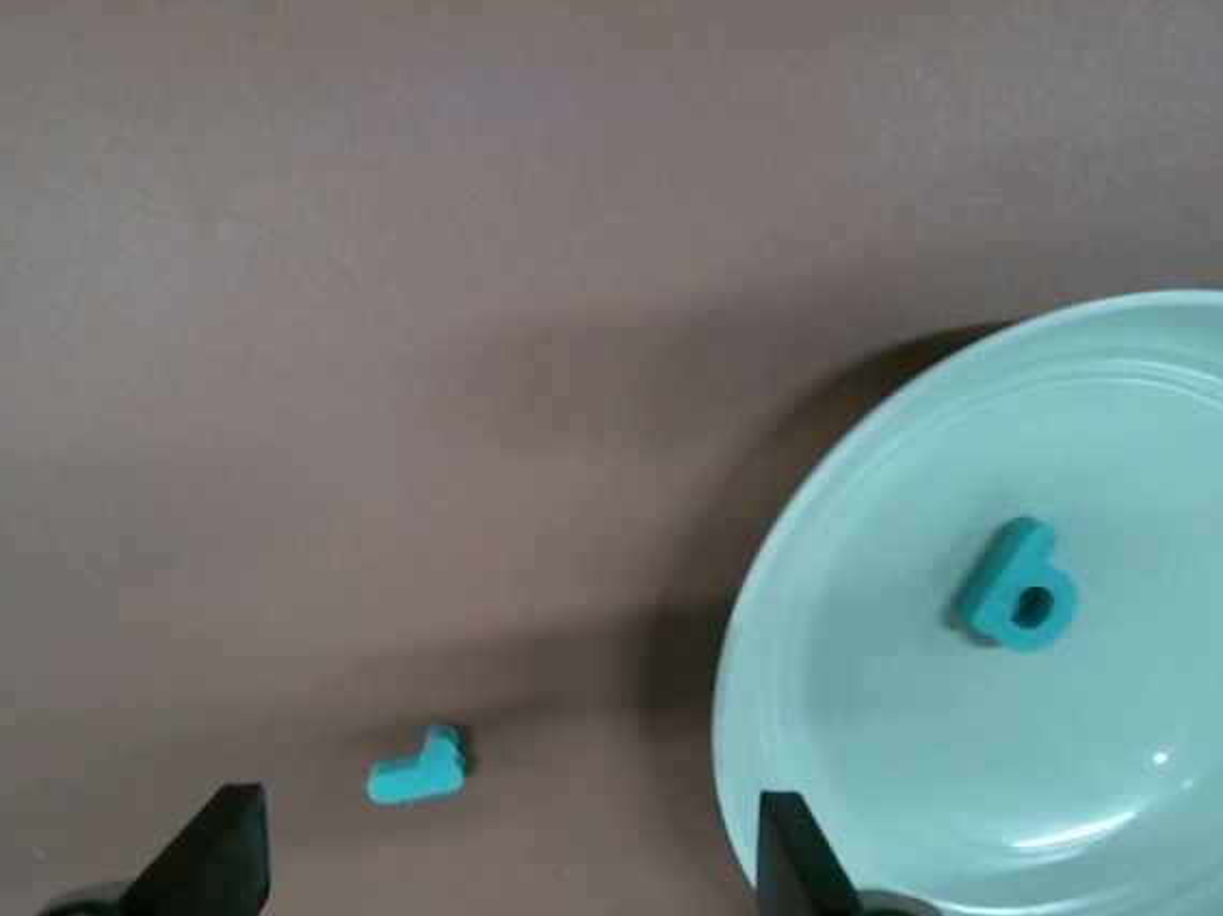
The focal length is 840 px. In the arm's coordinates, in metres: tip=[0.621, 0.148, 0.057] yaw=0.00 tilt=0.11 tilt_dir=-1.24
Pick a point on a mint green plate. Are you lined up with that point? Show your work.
Mint green plate: pixel (1068, 791)
Going straight down, the gripper lands at: (523, 682)
Error right in the picture ~ 0.152 m
Error up in the picture ~ -0.038 m
Picture right, in the arm's axes = (cos(yaw), sin(yaw)) = (cos(0.00), sin(0.00)) = (1.000, 0.000)
Picture up, in the arm's axes = (-sin(yaw), cos(yaw)) = (0.000, 1.000)
Move = error right * picture right + error up * picture up = 0.152 * (1.000, 0.000) + (-0.038) * (0.000, 1.000) = (0.152, -0.038) m
New position = tip + move = (0.621, 0.148) + (0.152, -0.038) = (0.773, 0.110) m
Distance to move = sqrt(0.152**2 + (-0.038)**2) = 0.157 m
Lined up (within 0.02 m)? 0.157 >= 0.02, so no
